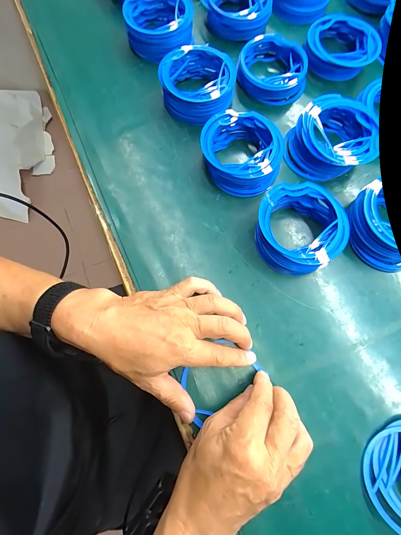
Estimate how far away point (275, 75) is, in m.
0.365
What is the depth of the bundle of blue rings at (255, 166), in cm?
33.6
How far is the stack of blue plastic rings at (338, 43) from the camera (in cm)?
39.2
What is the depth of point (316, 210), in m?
0.290
